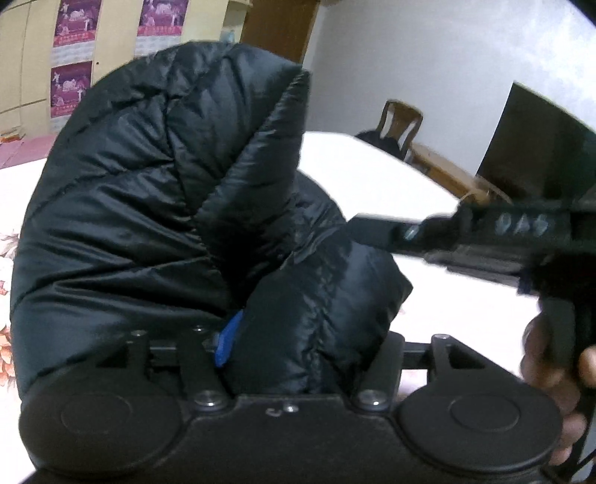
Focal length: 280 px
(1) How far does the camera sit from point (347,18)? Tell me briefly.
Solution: Close to 7.2 feet.
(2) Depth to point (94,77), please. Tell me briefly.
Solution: Roughly 4.9 feet.
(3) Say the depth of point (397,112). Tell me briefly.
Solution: About 6.8 feet from the camera.
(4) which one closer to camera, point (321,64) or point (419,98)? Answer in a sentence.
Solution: Point (419,98) is in front.
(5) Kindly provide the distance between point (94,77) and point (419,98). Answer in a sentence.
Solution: It's about 9.0 feet.
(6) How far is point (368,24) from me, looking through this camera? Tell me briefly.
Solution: Looks like 6.6 feet.
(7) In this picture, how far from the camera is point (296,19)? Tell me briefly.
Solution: Somewhere near 7.8 feet.
